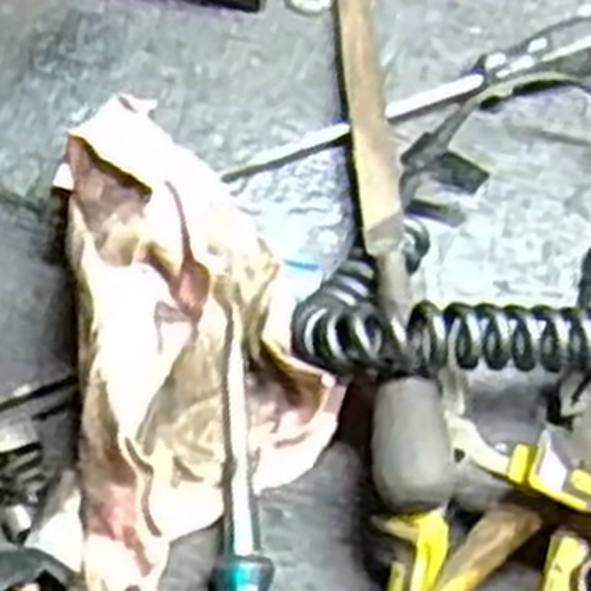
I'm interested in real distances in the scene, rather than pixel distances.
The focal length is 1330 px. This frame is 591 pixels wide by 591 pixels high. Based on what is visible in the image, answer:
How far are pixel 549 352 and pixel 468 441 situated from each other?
0.04 meters

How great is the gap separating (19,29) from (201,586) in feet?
0.81

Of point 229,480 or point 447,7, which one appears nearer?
point 229,480

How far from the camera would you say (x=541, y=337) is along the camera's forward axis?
18.42 inches

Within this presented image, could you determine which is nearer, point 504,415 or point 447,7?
point 504,415

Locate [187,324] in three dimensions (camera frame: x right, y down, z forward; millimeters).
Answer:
(-37, 10, 458)

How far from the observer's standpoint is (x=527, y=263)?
1.747ft

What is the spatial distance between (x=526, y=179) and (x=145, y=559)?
0.22 m

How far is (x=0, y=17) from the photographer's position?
560mm

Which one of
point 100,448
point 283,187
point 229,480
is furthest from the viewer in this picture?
point 283,187

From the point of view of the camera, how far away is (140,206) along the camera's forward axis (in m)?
0.45

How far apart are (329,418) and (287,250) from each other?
72 millimetres

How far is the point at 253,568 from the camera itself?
18.67 inches

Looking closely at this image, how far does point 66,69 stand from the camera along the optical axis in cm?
55.2

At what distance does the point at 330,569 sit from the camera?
0.49 meters

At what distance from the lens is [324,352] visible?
1.535 feet

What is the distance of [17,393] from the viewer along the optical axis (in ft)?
1.66

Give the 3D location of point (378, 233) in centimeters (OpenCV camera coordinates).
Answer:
(3.1, -2.3, 50.3)

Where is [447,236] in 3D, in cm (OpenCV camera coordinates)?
(5.9, -2.3, 53.2)

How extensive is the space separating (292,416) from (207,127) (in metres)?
0.13

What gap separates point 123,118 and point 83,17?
83 mm

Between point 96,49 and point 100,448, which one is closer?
point 100,448

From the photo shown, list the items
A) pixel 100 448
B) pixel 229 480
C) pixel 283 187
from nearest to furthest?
pixel 100 448, pixel 229 480, pixel 283 187
